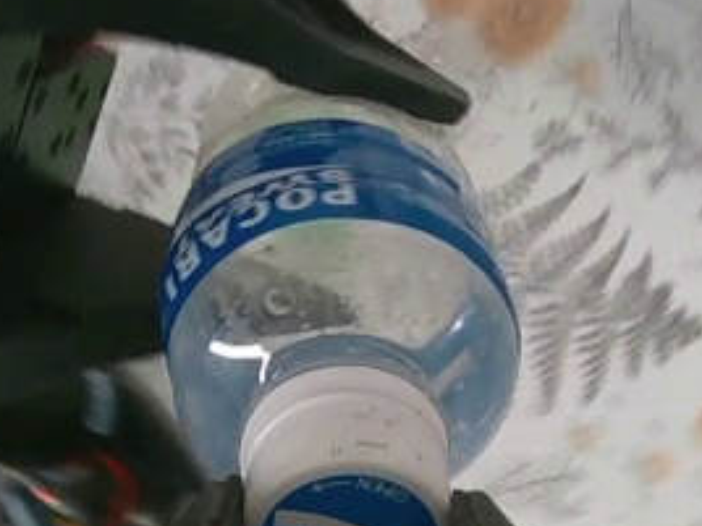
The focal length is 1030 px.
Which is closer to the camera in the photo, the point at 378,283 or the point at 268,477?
the point at 268,477

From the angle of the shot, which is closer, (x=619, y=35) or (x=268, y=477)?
(x=268, y=477)

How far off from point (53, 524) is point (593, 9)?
0.40 metres

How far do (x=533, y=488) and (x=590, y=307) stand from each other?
73 millimetres

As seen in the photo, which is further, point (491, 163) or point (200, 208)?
point (491, 163)

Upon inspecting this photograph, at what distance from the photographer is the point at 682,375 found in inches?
14.34

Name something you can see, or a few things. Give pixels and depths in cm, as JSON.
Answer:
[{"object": "blue-label bottle", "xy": [339, 273], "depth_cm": 16.4}, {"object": "white cap", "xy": [344, 435], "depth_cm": 13.6}]

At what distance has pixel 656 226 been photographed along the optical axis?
0.38m

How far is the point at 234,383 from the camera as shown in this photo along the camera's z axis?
0.17m

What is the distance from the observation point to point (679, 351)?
1.204ft

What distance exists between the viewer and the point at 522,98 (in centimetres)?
43.6

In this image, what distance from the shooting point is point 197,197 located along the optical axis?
0.19 m

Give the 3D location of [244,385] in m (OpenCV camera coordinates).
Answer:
(-0.017, 0.020, 0.165)

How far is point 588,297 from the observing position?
395 millimetres

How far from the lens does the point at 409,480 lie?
0.13 m

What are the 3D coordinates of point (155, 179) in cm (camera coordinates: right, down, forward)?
(-10.8, -4.6, 58.4)

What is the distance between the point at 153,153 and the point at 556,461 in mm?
310

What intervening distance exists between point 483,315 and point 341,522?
0.06m
